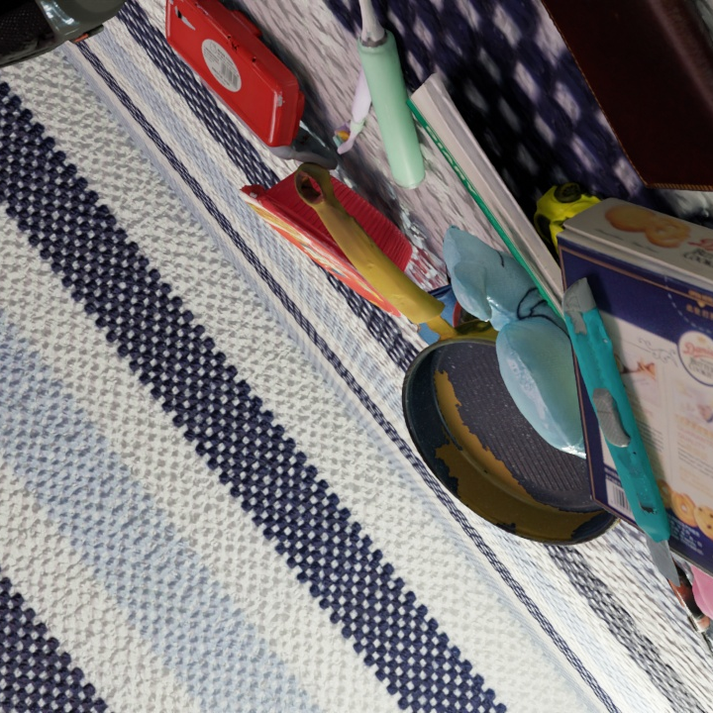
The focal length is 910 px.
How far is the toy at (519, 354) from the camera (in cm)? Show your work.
Edges: (454, 226), (582, 456)
True size ≈ 16.2 cm
Size in the image = √((582 - 454)² + (456 - 226)²) = 263 px
Depth = focal length × true size / size in the image = 910 × 16.2 / 263 = 56.1 cm
